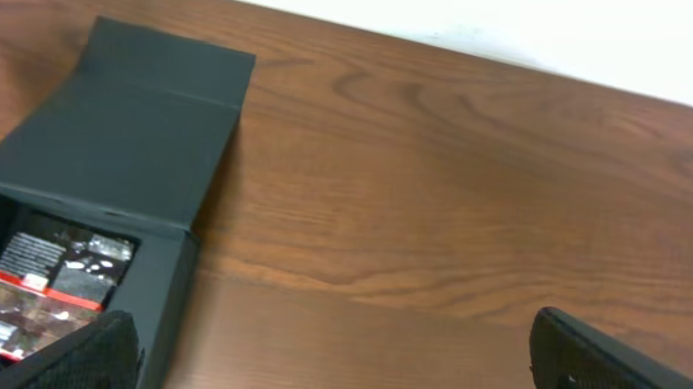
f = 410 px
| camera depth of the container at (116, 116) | 44 cm |
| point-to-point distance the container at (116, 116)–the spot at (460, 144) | 42 cm |
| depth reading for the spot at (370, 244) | 49 cm |
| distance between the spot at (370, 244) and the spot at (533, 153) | 26 cm |
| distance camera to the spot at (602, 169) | 57 cm |
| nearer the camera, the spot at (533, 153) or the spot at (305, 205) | The spot at (305, 205) |
